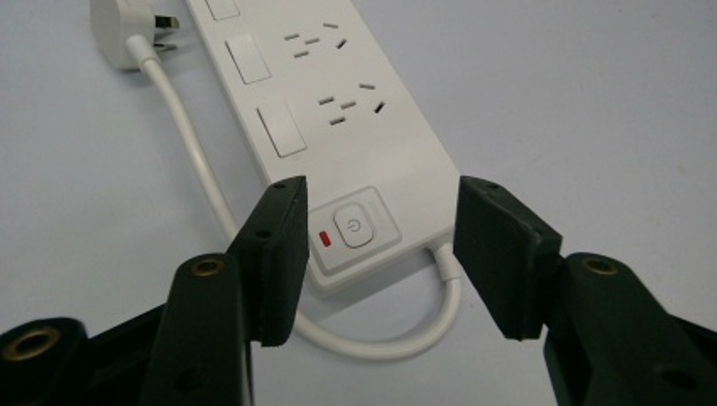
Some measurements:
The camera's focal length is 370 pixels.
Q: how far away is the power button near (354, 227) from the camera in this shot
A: Roughly 15.9 cm from the viewpoint.
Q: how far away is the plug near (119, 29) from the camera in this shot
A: Roughly 17.6 cm from the viewpoint.
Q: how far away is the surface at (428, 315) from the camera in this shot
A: Roughly 17.6 cm from the viewpoint.
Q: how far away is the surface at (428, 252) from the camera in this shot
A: Roughly 18.7 cm from the viewpoint.
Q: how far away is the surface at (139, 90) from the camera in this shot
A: Roughly 19.9 cm from the viewpoint.
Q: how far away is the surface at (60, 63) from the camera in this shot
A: Roughly 19.8 cm from the viewpoint.
